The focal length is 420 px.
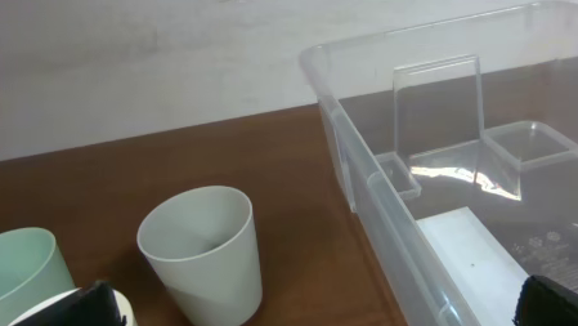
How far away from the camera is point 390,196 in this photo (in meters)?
0.186

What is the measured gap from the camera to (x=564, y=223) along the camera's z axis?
0.325 meters

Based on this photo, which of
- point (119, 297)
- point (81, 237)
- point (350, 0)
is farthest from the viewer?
point (350, 0)

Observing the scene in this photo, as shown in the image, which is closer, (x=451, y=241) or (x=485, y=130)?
(x=451, y=241)

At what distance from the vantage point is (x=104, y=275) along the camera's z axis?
38.9 cm

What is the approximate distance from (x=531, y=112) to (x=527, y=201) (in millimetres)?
140

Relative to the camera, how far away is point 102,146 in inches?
25.05

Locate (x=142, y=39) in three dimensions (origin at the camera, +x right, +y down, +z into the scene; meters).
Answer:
(-0.194, -0.165, 0.569)

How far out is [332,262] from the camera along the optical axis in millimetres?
347

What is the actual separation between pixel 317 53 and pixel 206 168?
20.9 cm

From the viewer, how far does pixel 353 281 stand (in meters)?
0.324

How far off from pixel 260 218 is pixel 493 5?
444mm

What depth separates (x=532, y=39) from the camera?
0.401 meters

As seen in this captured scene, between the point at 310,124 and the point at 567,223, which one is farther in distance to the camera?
the point at 310,124

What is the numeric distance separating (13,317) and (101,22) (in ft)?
1.338

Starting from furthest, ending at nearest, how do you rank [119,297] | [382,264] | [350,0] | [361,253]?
[350,0], [361,253], [382,264], [119,297]

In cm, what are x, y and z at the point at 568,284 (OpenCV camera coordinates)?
(19.6, 8.5, 27.8)

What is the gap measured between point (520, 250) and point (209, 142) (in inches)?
16.08

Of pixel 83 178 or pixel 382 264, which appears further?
pixel 83 178

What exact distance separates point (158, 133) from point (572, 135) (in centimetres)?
54.0

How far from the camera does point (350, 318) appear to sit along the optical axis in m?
0.296

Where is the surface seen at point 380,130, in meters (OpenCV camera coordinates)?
(0.099, -0.035, 0.443)

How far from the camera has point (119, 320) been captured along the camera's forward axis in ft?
0.332
